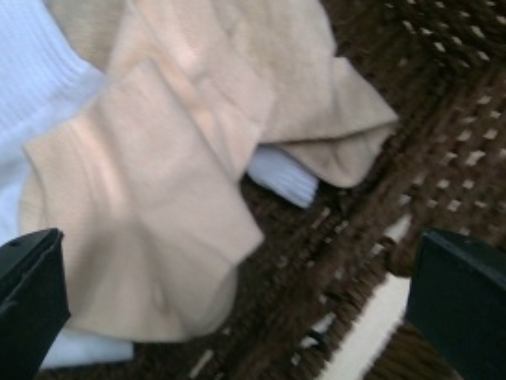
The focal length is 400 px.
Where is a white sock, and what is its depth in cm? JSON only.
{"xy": [277, 171], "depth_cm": 19.8}
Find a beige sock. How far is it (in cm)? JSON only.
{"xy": [138, 188], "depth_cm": 15.0}
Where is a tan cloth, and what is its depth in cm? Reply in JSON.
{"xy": [330, 114], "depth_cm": 18.8}
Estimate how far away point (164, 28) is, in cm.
15.8
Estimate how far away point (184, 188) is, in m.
0.148
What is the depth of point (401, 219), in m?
0.163
